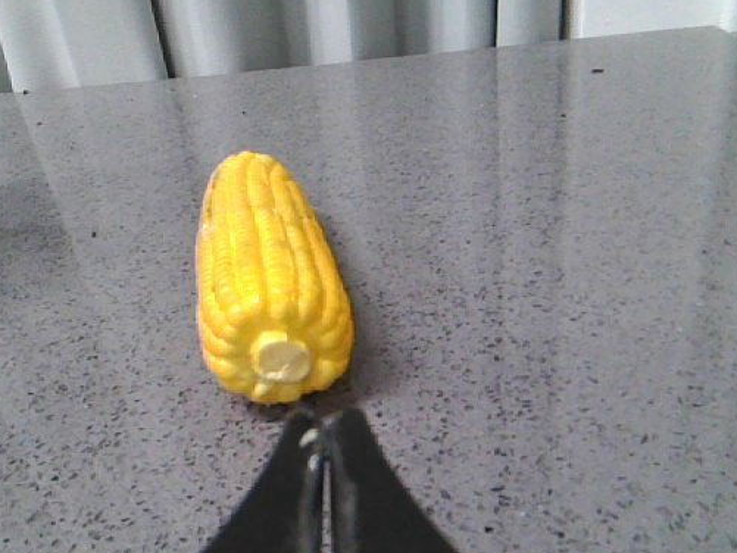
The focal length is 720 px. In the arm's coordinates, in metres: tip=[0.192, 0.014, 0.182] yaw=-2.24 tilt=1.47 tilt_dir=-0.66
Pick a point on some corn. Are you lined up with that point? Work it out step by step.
Corn: pixel (269, 281)
Where the gripper would land, going straight down: below the picture
Offset right in the picture: about -0.019 m
Offset up in the picture: about 0.105 m
Picture right, in the arm's axes = (cos(yaw), sin(yaw)) = (cos(-2.24), sin(-2.24)) = (-0.620, -0.784)
Picture up, in the arm's axes = (-sin(yaw), cos(yaw)) = (0.784, -0.620)
Move = offset right * picture right + offset up * picture up = -0.019 * (-0.620, -0.784) + 0.105 * (0.784, -0.620) = (0.094, -0.050) m
Goal = tip + move = (0.192, 0.014) + (0.094, -0.050) = (0.286, -0.036) m
Distance to move = sqrt(0.094^2 + (-0.050)^2) = 0.106 m
Lined up (within 0.02 m)? 0.106 >= 0.02, so no
